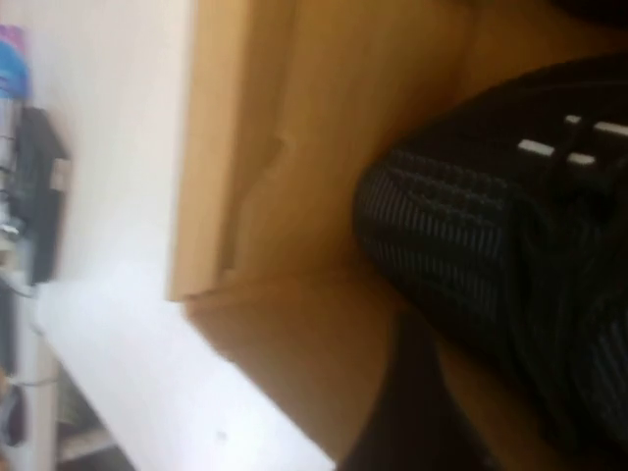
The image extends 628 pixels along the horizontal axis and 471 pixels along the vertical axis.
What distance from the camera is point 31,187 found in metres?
0.66

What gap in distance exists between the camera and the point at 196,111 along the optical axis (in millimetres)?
197

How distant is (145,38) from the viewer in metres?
0.48

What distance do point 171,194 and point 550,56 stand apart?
324 mm

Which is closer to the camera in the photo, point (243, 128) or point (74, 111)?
point (243, 128)

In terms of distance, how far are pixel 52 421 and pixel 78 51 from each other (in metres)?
0.61

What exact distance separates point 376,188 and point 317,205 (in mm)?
31

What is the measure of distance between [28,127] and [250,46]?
585 mm

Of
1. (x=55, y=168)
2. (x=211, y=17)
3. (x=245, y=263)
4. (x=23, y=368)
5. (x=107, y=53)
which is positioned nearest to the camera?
(x=211, y=17)

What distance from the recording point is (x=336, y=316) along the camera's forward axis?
23.2 centimetres

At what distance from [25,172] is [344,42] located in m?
0.57

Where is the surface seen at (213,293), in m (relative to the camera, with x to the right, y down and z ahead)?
(-0.035, 0.020, 0.226)

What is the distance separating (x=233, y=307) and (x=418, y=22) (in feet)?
0.43

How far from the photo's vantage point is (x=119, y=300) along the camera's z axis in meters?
0.59

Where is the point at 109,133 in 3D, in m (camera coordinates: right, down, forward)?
(-0.185, -0.102, 0.559)

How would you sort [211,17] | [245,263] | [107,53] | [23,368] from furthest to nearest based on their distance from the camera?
[23,368] > [107,53] > [245,263] > [211,17]

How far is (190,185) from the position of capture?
20.7cm

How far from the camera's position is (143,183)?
513mm

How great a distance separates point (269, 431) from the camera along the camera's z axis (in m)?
0.41

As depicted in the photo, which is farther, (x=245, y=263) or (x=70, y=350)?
(x=70, y=350)

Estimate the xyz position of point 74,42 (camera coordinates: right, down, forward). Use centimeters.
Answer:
(-23.6, -20.3, 60.8)

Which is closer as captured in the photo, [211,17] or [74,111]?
[211,17]

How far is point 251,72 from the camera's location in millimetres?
193
